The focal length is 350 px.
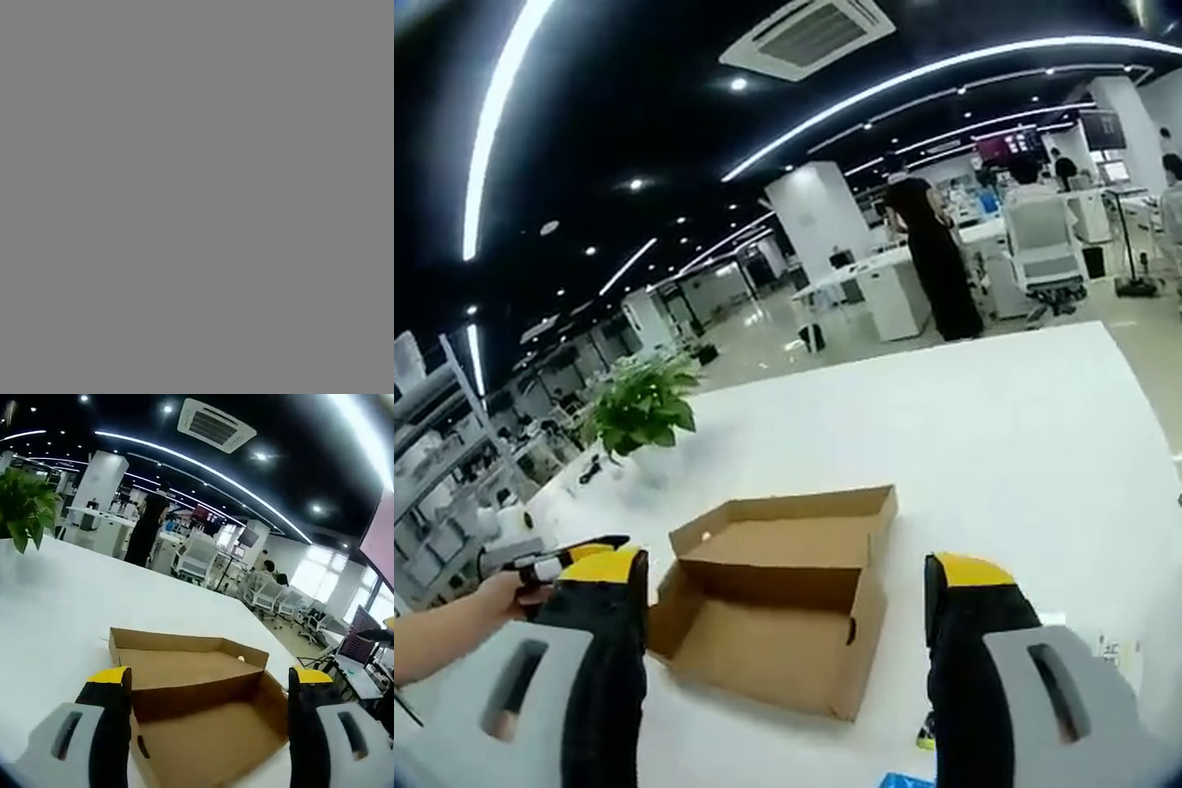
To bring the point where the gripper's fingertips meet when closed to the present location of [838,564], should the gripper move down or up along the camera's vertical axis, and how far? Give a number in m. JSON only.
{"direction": "down", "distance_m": 0.127}

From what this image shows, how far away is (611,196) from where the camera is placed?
2.931m

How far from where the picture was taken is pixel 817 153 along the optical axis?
4476mm

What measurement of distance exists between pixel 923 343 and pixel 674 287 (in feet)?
13.851

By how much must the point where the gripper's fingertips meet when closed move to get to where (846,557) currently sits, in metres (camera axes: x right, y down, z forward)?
(0.059, 0.125, 0.228)

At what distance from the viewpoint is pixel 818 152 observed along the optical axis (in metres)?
4.444

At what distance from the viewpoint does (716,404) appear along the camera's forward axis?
54.13 inches

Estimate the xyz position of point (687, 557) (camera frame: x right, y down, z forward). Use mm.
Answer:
(-148, 241, 455)

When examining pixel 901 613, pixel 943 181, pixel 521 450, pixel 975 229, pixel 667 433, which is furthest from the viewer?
pixel 943 181

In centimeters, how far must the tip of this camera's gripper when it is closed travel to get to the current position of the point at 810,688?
30.2

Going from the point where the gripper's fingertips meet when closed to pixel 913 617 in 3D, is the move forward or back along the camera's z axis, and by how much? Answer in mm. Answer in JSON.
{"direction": "forward", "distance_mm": 190}

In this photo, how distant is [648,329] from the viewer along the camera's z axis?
5.344 metres

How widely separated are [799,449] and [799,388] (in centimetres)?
36.9

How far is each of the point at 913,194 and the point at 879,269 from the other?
2.867 feet

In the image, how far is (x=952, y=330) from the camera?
256.6 centimetres

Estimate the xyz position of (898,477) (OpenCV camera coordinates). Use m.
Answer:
(0.185, 0.137, 0.544)

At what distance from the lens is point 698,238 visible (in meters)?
5.338

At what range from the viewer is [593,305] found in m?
5.132

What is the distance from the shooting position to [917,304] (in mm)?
3027

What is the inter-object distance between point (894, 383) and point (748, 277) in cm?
528.7

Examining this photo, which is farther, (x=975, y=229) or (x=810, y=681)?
(x=975, y=229)

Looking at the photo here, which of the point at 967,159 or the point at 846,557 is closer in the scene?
the point at 846,557

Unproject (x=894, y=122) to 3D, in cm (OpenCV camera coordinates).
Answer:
(171.5, -426.5, 397.5)

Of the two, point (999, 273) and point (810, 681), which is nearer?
point (810, 681)

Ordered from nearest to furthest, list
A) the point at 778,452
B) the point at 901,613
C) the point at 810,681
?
the point at 810,681
the point at 901,613
the point at 778,452

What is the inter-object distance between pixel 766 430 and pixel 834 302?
479.4 cm

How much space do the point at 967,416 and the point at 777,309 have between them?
5167mm
